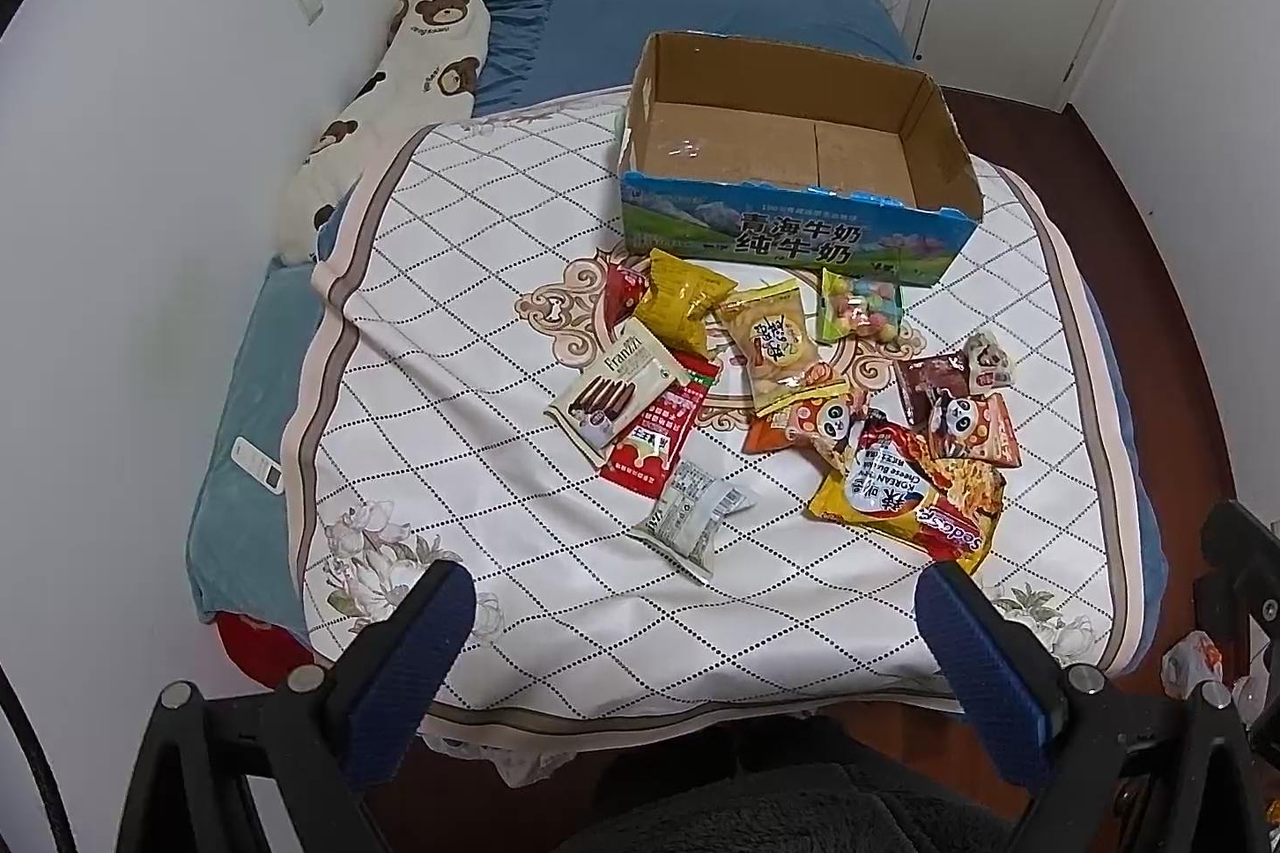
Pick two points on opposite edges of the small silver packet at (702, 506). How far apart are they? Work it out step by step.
Physical size ≈ 7.8 cm
Opposite edges: (668, 557), (723, 477)
Size in the image = √((723 - 668)² + (557 - 477)²) = 97 px
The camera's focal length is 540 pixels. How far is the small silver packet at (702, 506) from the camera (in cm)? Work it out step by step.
Distance = focal length · physical size / size in the image = 540 · 7.8 / 97 = 43.4 cm
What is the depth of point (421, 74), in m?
1.057
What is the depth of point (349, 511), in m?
0.390
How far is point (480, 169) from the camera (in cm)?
47.9
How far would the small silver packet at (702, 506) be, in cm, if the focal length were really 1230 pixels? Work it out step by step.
Distance = focal length · physical size / size in the image = 1230 · 7.8 / 97 = 98.9 cm
